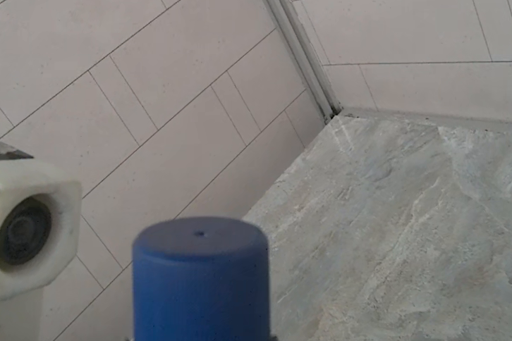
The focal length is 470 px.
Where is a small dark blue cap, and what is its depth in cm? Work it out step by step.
Location: (201, 260)
Edge pixels: (134, 319), (269, 316)
Apparent span = sqrt((269 - 134)**2 + (319 - 316)**2) = 135 px
Physical span ~ 2.2 cm
Depth = focal length * physical span / apparent span = 470 * 2.2 / 135 = 7.7 cm
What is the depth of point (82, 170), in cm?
67.8
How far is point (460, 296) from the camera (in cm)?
44.6
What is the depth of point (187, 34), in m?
0.745
